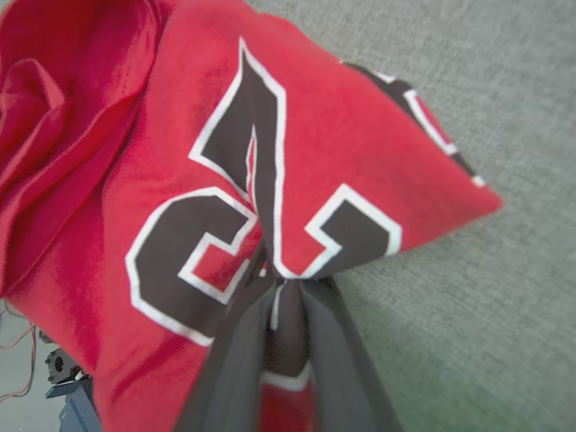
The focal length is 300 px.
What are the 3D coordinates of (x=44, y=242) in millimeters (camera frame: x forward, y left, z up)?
(117, 102, -11)

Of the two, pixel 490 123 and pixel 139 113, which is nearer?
pixel 490 123

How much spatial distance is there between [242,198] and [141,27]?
8.7 centimetres

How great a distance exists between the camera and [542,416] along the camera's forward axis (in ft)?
0.24

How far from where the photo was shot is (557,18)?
0.08 m

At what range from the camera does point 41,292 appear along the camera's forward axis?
0.12 meters

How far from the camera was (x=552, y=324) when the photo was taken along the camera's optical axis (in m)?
0.07

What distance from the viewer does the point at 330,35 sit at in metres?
0.11

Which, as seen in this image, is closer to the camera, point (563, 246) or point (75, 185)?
point (563, 246)

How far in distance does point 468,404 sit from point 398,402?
0.72 inches

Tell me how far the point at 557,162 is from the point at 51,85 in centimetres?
17.1

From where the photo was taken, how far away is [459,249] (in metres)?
0.08

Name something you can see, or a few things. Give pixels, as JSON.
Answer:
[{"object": "black numeral", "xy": [252, 197]}]

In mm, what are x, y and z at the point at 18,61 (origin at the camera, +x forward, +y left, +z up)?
(109, 108, 62)

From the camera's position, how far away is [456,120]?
8.8 cm

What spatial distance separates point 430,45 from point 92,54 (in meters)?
0.13

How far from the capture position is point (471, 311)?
0.08 meters
